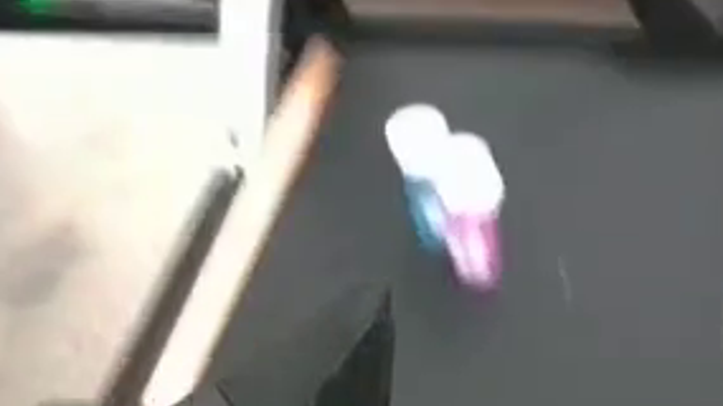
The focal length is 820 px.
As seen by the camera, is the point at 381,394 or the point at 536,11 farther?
the point at 536,11

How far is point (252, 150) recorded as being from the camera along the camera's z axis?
455 millimetres

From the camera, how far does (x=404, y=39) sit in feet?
1.63

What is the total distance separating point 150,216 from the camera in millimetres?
1650

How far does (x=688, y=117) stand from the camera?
409 millimetres

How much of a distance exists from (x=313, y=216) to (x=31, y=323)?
4.081 ft

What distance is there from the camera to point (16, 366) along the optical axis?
1462 mm

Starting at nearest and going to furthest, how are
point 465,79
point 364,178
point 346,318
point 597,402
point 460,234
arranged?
point 346,318 → point 597,402 → point 460,234 → point 364,178 → point 465,79

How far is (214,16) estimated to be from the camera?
52.7 centimetres

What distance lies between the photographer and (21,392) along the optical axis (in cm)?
142.7

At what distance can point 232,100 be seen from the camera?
0.46 meters

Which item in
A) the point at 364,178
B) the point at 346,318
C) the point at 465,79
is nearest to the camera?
the point at 346,318

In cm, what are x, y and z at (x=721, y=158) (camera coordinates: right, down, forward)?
(17.9, -2.2, 38.7)

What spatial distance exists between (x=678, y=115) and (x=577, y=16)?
8.8 centimetres

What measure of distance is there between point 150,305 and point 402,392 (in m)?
0.13

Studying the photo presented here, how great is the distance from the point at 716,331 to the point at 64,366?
129.6 centimetres

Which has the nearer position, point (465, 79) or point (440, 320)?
point (440, 320)

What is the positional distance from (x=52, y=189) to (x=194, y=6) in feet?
4.35

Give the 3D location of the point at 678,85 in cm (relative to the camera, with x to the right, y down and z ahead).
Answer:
(17.3, -6.4, 42.5)

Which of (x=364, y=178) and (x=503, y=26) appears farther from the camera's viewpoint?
(x=503, y=26)

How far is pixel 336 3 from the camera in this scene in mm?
499

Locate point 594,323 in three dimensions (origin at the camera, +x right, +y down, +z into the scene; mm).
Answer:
(100, 52, 344)

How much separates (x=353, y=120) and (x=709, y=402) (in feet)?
0.78
